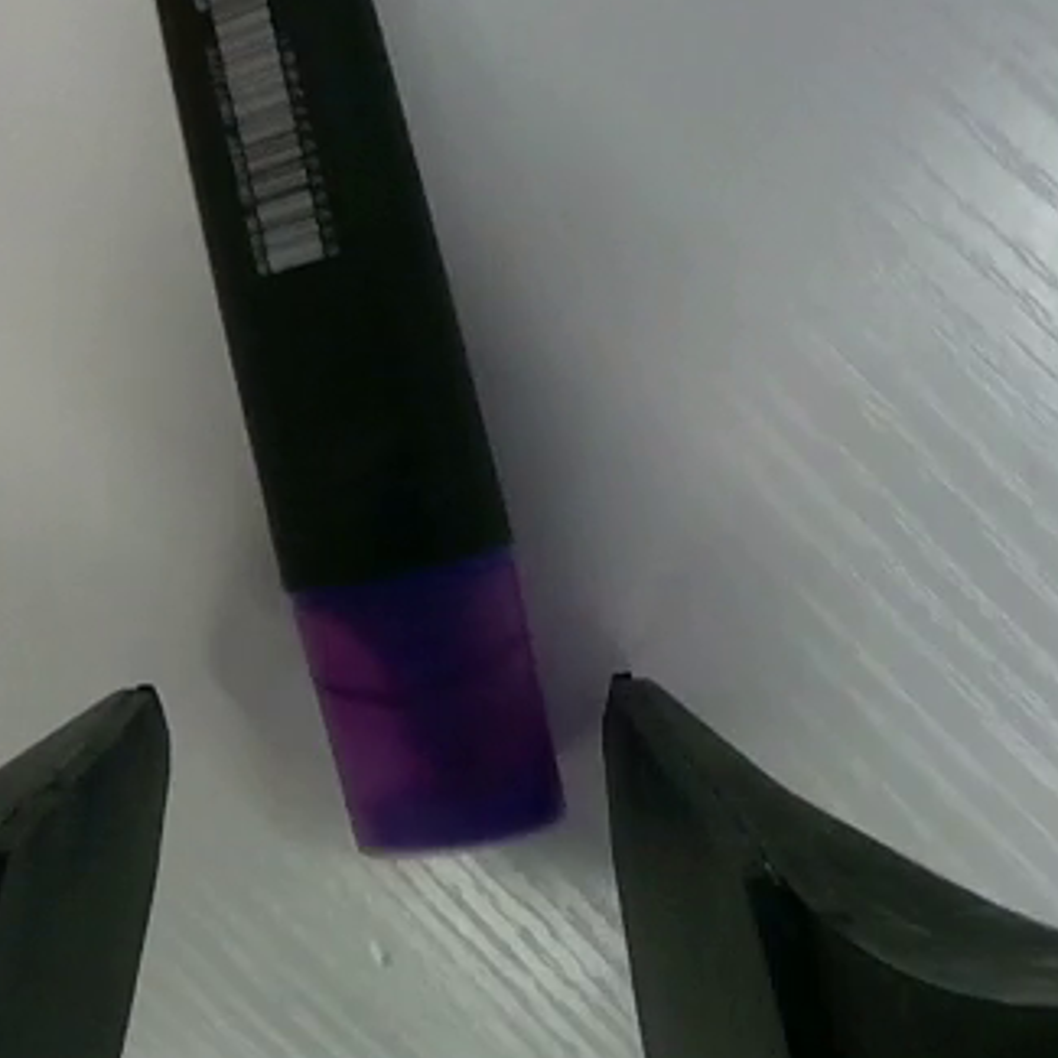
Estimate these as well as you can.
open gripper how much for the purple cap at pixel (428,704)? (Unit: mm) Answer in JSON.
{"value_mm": 24}
